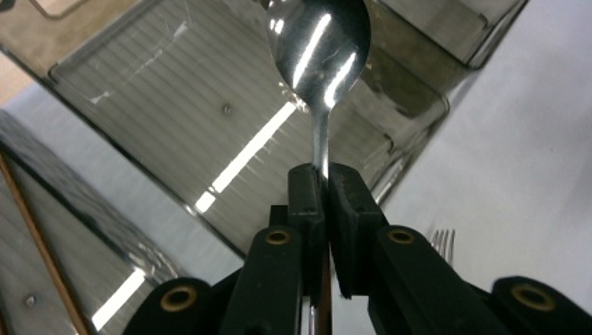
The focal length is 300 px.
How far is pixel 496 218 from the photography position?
25.7cm

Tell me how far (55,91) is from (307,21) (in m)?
0.239

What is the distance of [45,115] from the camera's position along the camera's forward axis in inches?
9.17

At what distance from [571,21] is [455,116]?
0.637 ft

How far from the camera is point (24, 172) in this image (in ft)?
0.727

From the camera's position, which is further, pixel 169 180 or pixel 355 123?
pixel 355 123

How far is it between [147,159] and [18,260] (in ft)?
0.348

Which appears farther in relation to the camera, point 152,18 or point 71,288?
point 152,18

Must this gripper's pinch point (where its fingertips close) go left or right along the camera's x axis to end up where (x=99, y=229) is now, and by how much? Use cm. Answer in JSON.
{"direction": "left", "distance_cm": 10.6}

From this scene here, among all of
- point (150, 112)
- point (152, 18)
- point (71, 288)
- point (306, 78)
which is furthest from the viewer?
point (152, 18)

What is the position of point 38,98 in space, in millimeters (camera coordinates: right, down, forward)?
(-202, -55, 235)

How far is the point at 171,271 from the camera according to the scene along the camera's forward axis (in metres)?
0.211

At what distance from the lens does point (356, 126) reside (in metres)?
0.262

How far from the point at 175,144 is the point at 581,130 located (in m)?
0.376

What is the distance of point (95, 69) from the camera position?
247 mm

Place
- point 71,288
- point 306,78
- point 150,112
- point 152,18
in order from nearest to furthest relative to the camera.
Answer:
point 306,78 < point 71,288 < point 150,112 < point 152,18

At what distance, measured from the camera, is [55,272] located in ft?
0.675

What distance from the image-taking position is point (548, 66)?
1.010 ft

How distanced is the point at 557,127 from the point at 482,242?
14.5 centimetres

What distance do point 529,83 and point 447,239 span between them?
0.615ft

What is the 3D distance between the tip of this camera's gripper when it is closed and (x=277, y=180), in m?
0.130

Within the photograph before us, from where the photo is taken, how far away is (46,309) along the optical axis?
20.1 centimetres

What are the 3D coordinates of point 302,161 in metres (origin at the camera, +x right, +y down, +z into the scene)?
(0.005, -0.005, 0.248)

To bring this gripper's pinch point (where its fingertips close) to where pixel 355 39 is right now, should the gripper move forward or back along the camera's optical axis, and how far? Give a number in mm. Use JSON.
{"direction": "back", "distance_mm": 17}

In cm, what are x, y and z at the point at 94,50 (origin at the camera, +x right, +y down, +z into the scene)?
(-16.9, -9.8, 25.1)

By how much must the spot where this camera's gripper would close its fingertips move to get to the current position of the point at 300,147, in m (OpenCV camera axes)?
(-0.006, -0.024, 0.137)

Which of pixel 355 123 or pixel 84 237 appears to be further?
pixel 355 123
